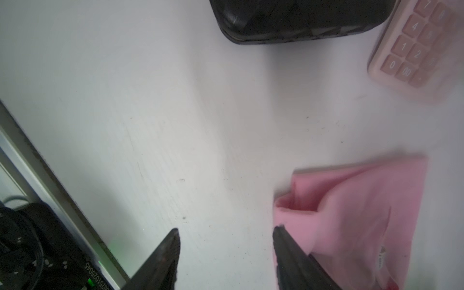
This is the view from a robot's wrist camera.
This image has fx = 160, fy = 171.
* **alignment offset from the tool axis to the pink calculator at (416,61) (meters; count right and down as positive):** 0.200, -0.082
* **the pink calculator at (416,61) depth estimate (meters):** 0.173
